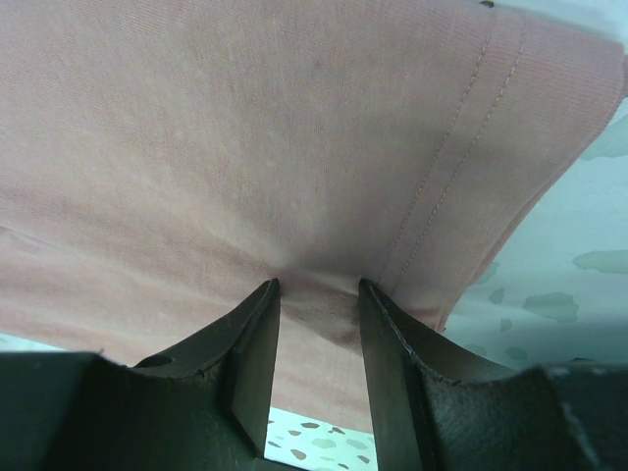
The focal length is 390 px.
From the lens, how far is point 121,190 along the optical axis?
0.456ft

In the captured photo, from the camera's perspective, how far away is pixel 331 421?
221mm

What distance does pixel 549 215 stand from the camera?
114 millimetres

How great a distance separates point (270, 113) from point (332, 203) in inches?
1.29

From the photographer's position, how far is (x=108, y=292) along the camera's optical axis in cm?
18.6

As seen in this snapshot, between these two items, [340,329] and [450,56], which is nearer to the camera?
[450,56]

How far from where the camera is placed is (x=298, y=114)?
0.106 m

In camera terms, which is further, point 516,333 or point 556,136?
point 516,333

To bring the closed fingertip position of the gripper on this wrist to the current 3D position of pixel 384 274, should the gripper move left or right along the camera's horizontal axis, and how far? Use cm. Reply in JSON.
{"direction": "right", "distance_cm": 2.3}

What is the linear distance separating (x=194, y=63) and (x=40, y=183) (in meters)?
0.087

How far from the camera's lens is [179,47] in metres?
0.101

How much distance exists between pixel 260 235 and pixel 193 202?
1.02 inches

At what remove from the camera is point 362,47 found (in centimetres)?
9.1

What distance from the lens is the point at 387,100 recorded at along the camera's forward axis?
0.323 ft

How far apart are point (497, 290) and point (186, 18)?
129mm

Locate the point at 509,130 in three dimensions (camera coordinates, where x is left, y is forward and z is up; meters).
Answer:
(-0.047, 0.096, 0.028)

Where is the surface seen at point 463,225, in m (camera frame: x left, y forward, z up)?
(-0.043, 0.116, 0.005)

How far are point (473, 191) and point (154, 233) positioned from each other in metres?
0.115

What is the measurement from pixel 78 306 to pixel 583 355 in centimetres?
23.5

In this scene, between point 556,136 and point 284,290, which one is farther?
point 284,290

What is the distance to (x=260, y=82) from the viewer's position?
103 millimetres

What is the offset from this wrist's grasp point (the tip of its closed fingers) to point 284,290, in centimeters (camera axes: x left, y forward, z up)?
(1.4, 0.5, -0.2)

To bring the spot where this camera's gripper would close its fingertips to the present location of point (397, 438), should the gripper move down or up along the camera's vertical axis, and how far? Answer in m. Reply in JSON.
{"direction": "down", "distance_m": 0.021}

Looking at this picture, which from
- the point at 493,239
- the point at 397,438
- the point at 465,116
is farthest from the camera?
the point at 493,239

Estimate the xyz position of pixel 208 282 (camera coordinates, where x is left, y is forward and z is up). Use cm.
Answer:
(4.7, 15.9, -1.7)

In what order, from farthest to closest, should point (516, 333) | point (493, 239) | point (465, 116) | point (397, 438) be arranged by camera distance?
1. point (516, 333)
2. point (493, 239)
3. point (465, 116)
4. point (397, 438)

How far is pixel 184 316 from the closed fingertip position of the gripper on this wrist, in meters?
0.073
